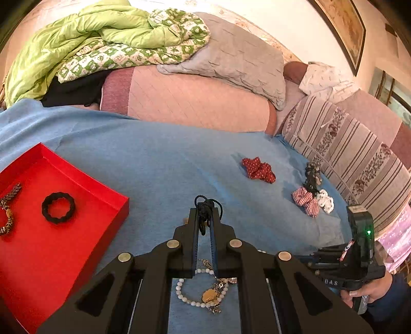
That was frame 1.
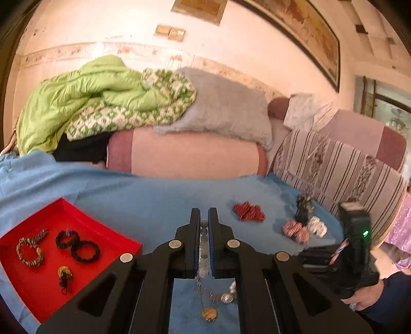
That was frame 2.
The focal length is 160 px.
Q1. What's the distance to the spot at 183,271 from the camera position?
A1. about 6.7 cm

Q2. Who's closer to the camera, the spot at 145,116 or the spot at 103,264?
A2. the spot at 103,264

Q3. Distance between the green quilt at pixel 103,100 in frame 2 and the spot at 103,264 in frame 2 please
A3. about 60.2 cm

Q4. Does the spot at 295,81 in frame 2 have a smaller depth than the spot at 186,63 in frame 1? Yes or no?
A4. no

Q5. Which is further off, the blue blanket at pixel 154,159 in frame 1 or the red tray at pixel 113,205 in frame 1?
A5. the blue blanket

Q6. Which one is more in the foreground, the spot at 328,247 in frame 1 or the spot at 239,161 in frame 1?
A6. the spot at 328,247 in frame 1

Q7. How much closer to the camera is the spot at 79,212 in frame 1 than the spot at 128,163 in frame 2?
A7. 38.1 cm

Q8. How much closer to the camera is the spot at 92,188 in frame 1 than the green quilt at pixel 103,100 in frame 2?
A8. 31.4 cm

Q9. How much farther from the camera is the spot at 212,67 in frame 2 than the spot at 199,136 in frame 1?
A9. 31.1 cm

